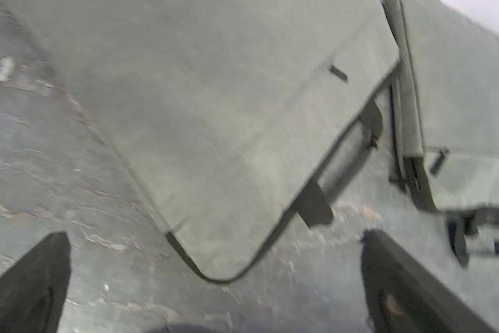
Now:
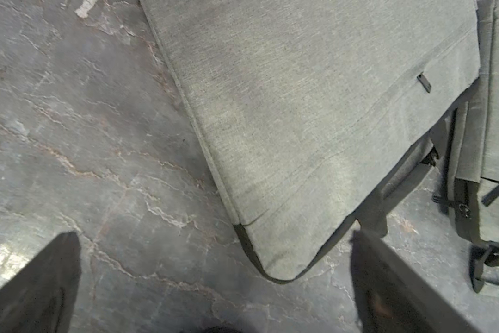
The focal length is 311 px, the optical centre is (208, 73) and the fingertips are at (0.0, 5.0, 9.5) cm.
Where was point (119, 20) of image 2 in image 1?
[35, 77]
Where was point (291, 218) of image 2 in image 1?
[220, 218]
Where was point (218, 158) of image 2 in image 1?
[135, 175]
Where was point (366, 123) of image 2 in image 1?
[281, 119]
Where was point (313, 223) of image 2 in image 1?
[247, 220]
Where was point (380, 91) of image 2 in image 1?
[290, 88]
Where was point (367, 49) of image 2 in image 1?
[268, 55]
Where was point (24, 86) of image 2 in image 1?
out of view
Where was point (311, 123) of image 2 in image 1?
[223, 129]
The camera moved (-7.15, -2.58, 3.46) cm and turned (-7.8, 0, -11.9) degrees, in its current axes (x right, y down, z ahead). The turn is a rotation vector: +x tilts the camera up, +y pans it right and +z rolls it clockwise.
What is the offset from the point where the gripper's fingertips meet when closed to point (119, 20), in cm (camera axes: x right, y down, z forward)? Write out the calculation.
Same point in image 1: (35, 77)
Lens distortion: small
Without the rotation = (35, 77) rotated by (7.8, 0, 11.9) degrees = (40, -2)
Parallax in x = 40 - 119 = -79 px
Pixels from centre = 40 - 208 = -168 px
Depth = (focal length × move right - pixels from centre × move ahead) / parallax = (311 × (-7.15) - (-168) × 3.46) / (-79) = (-2223.65 - (-581.28)) / (-79) = -1642.37 / (-79) = 20.8 cm
Right of the camera ≈ -6.0 cm
Down from the camera ≈ -3.3 cm
Offset = (right, down, depth) - fingertips = (-6.0, -3.3, 20.8) - (0.0, 5.0, 9.5) = (-6.0, -8.3, 11.3) cm
If I closed now, would that point be between the fingertips? no
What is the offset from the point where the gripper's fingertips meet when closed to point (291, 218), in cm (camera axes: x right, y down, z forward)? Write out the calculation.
Same point in image 1: (220, 218)
Lens distortion: small
Without the rotation = (220, 218) rotated by (7.8, 0, 11.9) degrees = (195, 169)
Parallax in x = 195 - 291 = -96 px
Pixels from centre = 195 - 208 = -13 px
Depth = (focal length × move right - pixels from centre × move ahead) / parallax = (311 × (-7.15) - (-13) × 3.46) / (-96) = (-2223.65 - (-44.98)) / (-96) = -2178.67 / (-96) = 22.7 cm
Right of the camera ≈ 6.0 cm
Down from the camera ≈ 9.9 cm
Offset = (right, down, depth) - fingertips = (6.0, 9.9, 22.7) - (0.0, 5.0, 9.5) = (6.0, 4.9, 13.2) cm
If I closed now, would that point be between the fingertips? no
